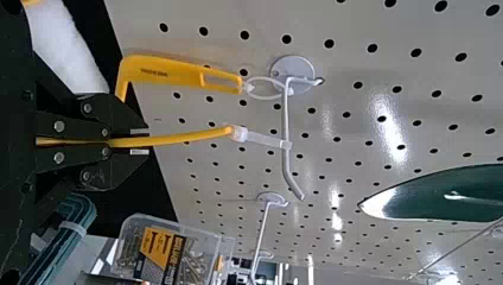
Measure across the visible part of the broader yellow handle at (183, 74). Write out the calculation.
Physical size ≈ 8.1 cm
Edge pixels: (118, 78), (223, 72)
Apparent size = √((223 − 118)² + (78 − 72)²) = 105 px
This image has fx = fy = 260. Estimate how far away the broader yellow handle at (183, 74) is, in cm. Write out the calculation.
Distance = focal length × physical size ÷ apparent size = 260 × 8.1 ÷ 105 = 20.1 cm
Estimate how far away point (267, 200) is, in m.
0.32
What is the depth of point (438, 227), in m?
0.33
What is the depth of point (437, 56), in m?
0.17
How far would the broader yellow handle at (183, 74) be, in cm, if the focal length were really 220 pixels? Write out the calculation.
Distance = focal length × physical size ÷ apparent size = 220 × 8.1 ÷ 105 = 17.0 cm
